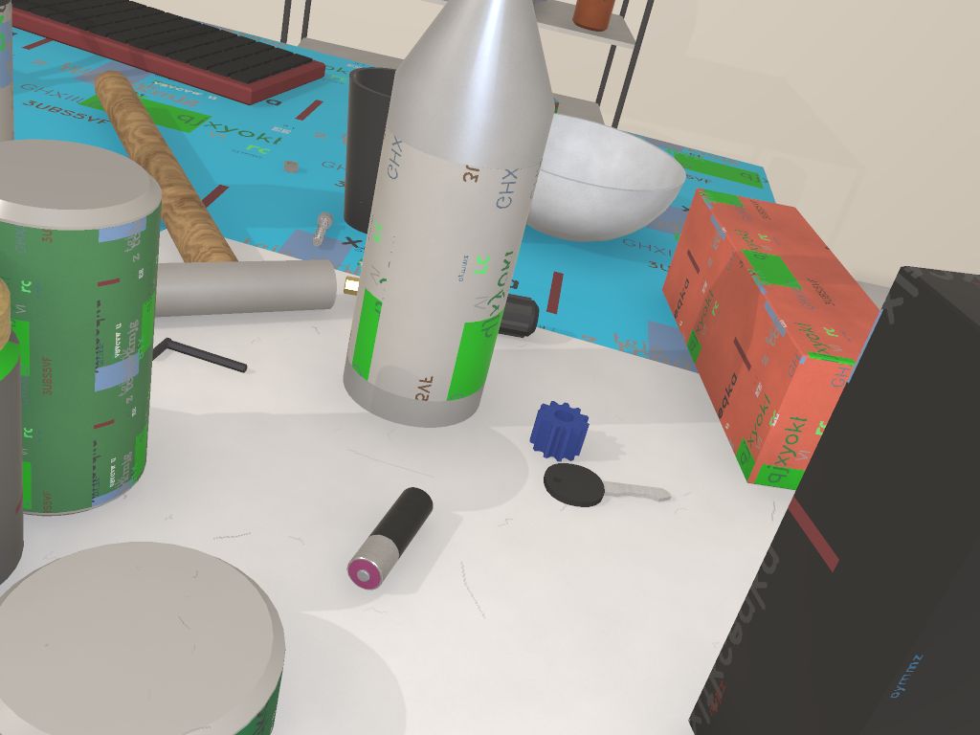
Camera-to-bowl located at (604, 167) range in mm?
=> 776 mm
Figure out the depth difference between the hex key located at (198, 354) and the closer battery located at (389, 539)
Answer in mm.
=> 99 mm
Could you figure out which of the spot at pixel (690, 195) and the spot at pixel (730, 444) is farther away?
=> The spot at pixel (690, 195)
